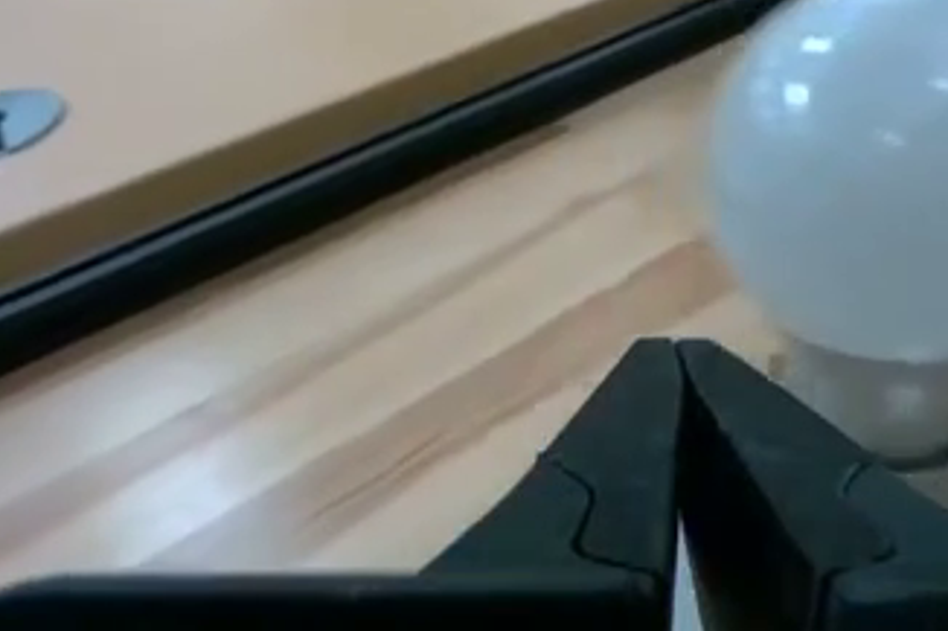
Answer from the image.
[request] Operator question: how far should I jog the arm left/right and up/down to center on the bulb @ (914,120)? Use inches. Answer in JSON. Positive means right and up.
[reply] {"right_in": 1.2, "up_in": 1.1}
[request] fingertips to the bulb @ (914,120), forward component along the gripper's axis only? Use inches. Answer in JSON.
[reply] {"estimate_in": 0.6}
